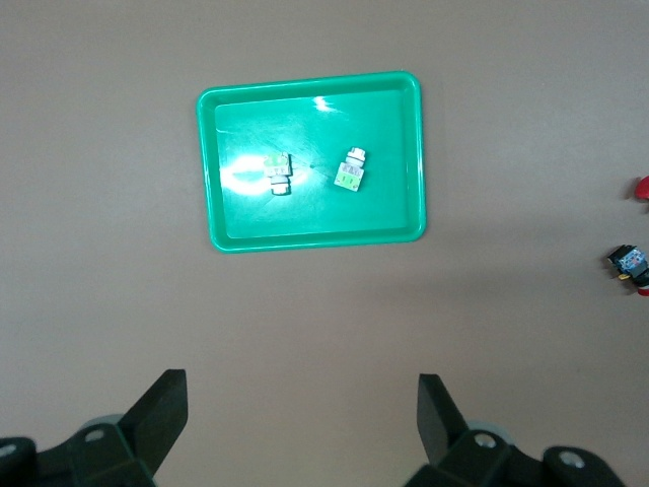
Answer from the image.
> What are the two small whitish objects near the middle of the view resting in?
A green tray
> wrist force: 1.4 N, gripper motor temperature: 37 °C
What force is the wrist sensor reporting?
The wrist sensor is reporting a force of 1.4 N.
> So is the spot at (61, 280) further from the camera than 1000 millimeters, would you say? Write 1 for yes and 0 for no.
0
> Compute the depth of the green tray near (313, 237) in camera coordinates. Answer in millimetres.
628 millimeters
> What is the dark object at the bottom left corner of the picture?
It is one of the gripper's black fingers.
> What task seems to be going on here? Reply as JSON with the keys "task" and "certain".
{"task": "moving small toy-like objects into or out of a tray", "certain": false}
